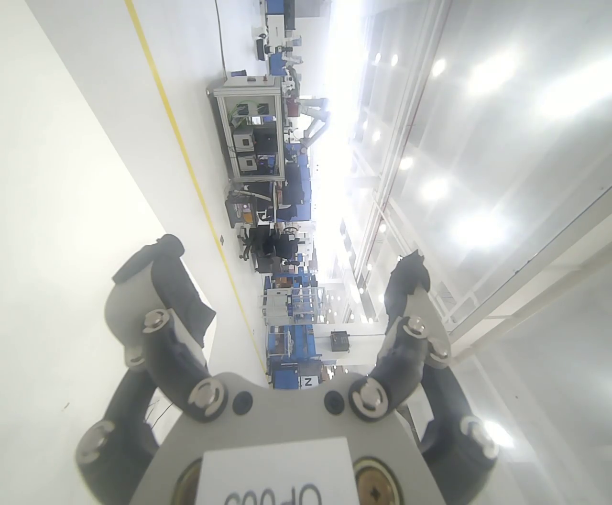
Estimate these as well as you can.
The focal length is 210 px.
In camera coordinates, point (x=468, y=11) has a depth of 330 centimetres.
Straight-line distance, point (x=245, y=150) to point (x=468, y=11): 409 centimetres.
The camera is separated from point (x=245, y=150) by 311 centimetres.
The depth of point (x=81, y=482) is 33 centimetres.
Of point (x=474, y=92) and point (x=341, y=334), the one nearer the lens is point (x=474, y=92).
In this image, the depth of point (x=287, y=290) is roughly 604 centimetres.
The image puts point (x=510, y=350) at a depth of 367 centimetres.
